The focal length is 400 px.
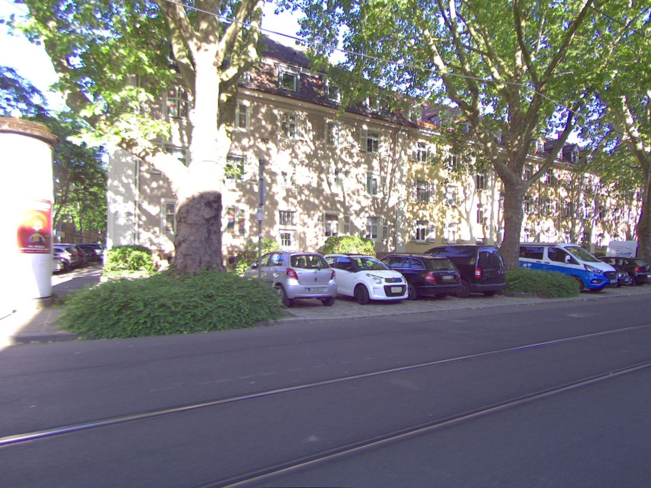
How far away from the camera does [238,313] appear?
27.1 ft

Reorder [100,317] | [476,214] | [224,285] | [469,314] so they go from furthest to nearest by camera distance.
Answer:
1. [476,214]
2. [469,314]
3. [224,285]
4. [100,317]

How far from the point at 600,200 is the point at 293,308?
48.4 m

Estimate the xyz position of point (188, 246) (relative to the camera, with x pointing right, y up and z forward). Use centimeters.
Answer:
(-341, -6, 979)

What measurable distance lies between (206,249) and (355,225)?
1812cm

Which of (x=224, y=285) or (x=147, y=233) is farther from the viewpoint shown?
(x=147, y=233)

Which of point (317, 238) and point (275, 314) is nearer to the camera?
point (275, 314)

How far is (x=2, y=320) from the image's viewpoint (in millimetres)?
7353

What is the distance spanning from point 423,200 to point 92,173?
2771 cm

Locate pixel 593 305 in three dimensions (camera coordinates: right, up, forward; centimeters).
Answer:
(784, -173, 1208)

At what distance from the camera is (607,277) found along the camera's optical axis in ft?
55.3

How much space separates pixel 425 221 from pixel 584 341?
81.0 feet

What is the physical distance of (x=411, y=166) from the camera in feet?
100

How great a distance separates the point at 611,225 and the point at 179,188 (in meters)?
52.5

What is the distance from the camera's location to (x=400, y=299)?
12.6 metres

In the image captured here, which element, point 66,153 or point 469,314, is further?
point 66,153

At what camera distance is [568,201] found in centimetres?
4260

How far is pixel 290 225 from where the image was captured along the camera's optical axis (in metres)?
24.6

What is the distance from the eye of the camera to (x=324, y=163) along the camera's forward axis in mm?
25968

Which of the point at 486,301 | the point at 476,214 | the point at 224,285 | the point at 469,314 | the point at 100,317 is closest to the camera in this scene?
the point at 100,317

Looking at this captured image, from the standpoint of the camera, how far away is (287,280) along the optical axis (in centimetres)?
1038

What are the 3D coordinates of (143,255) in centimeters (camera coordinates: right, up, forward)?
(-788, -49, 1696)

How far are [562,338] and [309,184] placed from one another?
63.8 ft
